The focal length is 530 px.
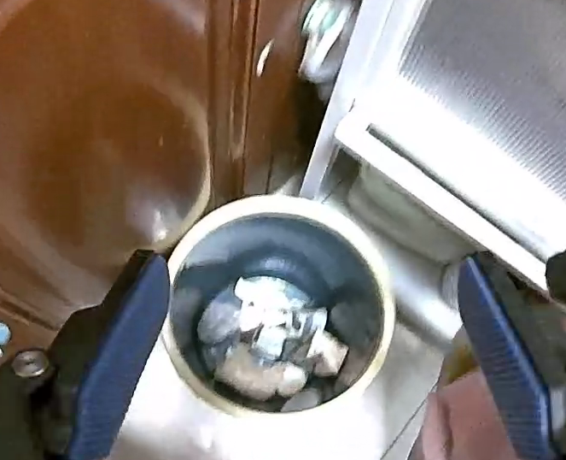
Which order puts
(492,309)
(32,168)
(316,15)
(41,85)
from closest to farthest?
(492,309) < (41,85) < (32,168) < (316,15)

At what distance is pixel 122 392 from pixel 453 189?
1.108 feet

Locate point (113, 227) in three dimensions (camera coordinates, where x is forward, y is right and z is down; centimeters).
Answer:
(39.0, -13.0, 0.1)

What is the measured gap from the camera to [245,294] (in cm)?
62.0

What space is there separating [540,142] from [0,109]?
0.303 meters

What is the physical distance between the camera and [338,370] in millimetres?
586

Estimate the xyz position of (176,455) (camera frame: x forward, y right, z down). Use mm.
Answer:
(649, -143, 307)

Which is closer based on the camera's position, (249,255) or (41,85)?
(41,85)

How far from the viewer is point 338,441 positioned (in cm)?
67.9

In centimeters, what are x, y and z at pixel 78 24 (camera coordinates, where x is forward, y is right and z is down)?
(19.1, -8.6, -8.0)

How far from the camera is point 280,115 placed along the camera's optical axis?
48.9cm

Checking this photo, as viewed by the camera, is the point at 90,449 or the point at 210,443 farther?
the point at 210,443

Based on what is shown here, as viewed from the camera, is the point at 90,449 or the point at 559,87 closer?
the point at 90,449

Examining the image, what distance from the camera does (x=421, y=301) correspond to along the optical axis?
2.031ft

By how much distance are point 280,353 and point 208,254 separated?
0.478 feet

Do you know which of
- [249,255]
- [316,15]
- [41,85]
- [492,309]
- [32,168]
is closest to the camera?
[492,309]

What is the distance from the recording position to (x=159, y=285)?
117 mm

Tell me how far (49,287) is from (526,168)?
359 mm

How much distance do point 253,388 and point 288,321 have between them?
0.091m

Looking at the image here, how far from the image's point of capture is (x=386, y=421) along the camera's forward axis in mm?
694

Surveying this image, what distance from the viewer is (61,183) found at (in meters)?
0.281

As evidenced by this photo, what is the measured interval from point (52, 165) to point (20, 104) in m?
0.060

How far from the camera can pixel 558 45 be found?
23.5 cm
